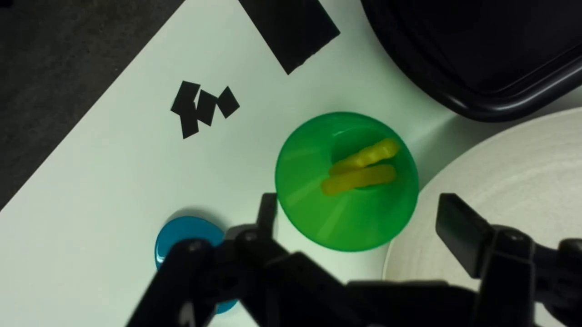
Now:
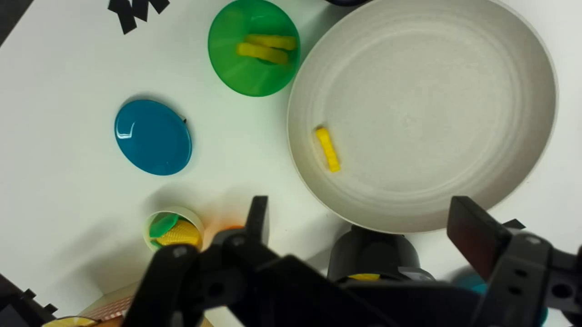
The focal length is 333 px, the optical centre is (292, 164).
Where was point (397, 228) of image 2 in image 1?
out of view
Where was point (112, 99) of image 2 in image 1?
[157, 211]
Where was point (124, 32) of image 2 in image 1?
[184, 137]
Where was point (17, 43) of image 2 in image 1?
[74, 141]
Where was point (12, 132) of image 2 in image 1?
[51, 234]
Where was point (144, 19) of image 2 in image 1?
[208, 123]
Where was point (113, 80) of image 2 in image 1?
[162, 189]
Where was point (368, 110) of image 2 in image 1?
hidden
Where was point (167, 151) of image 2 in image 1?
hidden
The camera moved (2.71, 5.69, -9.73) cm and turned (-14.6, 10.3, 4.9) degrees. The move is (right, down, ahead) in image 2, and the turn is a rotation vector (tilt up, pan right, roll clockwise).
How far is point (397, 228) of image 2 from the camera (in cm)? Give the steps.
Same point in image 1: out of view, so can't triangulate
Depth ≈ 38.9 cm
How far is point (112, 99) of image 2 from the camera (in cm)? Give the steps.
Same point in image 1: (157, 211)
Lens distortion: small
Without the rotation = (157, 211) rotated by (14.6, -10.3, -4.9) degrees = (84, 141)
Disparity in y = 141 - 99 = 42 px
Pixels from centre = 141 - 164 = -23 px
Depth = (focal length × move down - pixels from centre × move ahead) / disparity = (333 × 5.69 - (-23) × (-9.73)) / 42 = (1894.77 - 223.79) / 42 = 1670.98 / 42 = 39.8 cm
